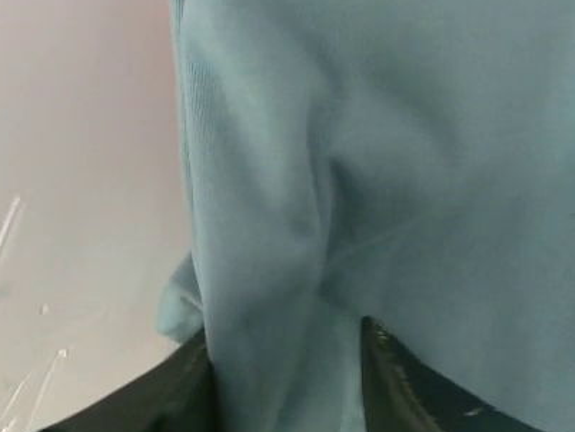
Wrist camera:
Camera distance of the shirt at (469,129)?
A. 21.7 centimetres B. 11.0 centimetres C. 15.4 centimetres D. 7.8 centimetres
C.
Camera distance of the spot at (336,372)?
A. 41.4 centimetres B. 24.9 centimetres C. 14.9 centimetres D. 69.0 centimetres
C.
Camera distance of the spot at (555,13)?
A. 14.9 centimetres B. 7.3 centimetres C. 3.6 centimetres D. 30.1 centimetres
A.
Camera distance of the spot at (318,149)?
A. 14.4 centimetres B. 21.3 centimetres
A.
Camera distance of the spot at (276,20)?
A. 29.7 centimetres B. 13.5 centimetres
B.
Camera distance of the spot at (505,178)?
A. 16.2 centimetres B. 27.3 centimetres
A.
